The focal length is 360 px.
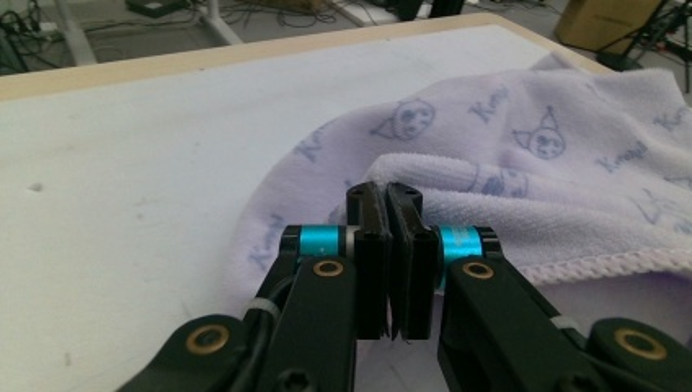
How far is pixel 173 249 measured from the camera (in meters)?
0.17

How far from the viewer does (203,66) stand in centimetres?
30.3

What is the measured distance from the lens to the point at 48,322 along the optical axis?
0.14 m

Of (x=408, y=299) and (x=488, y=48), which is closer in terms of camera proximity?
(x=408, y=299)

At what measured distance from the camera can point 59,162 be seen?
201 mm

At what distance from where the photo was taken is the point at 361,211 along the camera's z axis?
9.0cm

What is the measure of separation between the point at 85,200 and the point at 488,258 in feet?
0.66

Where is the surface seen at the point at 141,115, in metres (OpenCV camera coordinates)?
(-0.140, -0.055, 0.241)

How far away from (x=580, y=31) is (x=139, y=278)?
2843 mm

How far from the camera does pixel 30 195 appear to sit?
7.21 inches

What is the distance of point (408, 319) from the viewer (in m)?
0.08

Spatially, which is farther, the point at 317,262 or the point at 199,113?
the point at 199,113

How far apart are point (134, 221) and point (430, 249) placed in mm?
165

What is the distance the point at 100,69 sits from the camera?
29.7cm

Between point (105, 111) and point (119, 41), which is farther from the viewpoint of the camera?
point (119, 41)

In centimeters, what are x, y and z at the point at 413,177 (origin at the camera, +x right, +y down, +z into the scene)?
(2.3, -0.6, 11.9)

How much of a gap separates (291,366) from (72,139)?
9.36 inches
